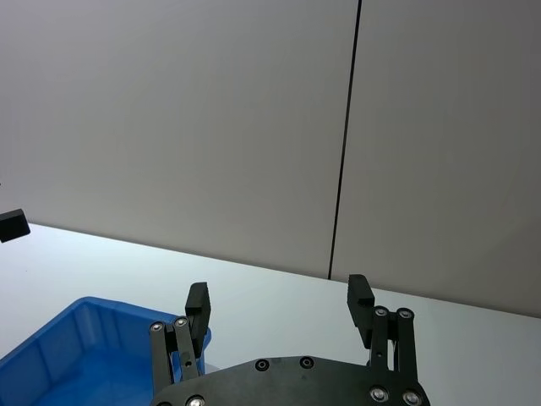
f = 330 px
The surface at (248, 107) to the surface at (513, 59), how far? (Unit: millimetres) Answer in JSON.
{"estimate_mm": 345}
What's the camera depth reading for the surface at (521, 365)? (Unit: millimetres) Answer in JSON.
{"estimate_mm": 414}
Between the surface at (113, 334) and the surface at (150, 183), which is further from where the shot was taken? Answer in JSON.
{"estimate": "surface at (150, 183)"}
how far away is the surface at (506, 60) from the camera in this shot
(Unit: millimetres) Answer in JSON.
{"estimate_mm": 394}
Of the surface at (248, 107) and the surface at (193, 180), which one is farther from the camera? Answer in JSON.
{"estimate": "surface at (193, 180)"}
More than 200 mm between the camera and the surface at (513, 59)? Answer in JSON.
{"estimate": true}
